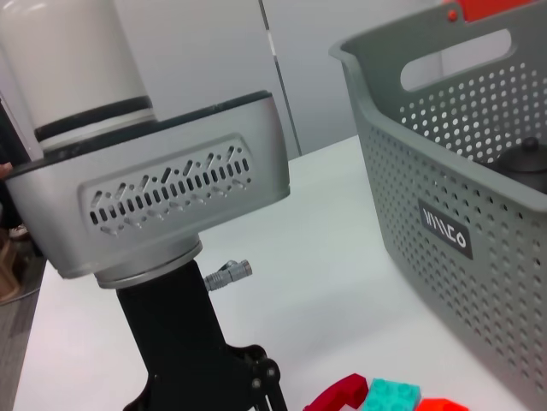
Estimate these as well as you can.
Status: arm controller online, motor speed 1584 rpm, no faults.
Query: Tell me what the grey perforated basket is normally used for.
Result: Storing or carrying items
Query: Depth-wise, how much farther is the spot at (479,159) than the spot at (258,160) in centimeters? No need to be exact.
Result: 27
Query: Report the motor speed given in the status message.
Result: 1584 rpm
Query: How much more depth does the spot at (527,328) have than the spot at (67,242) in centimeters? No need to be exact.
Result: 6
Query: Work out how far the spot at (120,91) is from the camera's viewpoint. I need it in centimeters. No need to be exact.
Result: 22
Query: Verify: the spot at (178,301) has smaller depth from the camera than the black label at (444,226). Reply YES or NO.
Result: YES
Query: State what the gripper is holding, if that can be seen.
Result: Can't tell; its fingertips are out of view
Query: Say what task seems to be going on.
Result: Robot tabletop pick-and-place
